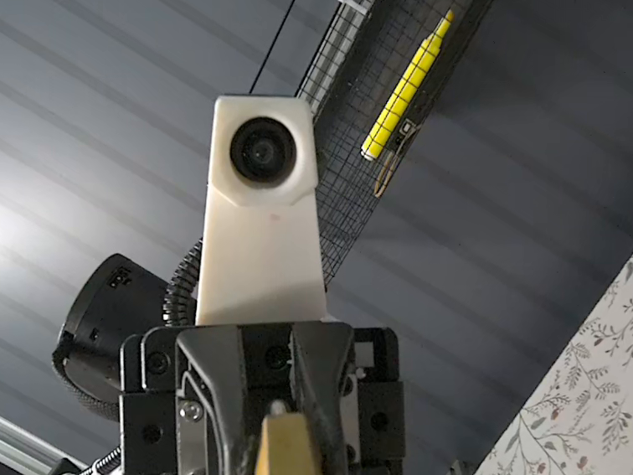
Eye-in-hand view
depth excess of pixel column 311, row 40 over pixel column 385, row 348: 16.6 in.
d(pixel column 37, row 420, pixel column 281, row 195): 27.4 in.
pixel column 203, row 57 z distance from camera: 25.4 in.
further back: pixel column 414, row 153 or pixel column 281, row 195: Pixel column 414, row 153.
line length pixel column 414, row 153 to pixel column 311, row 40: 6.2 in.
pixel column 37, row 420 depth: 29.0 in.
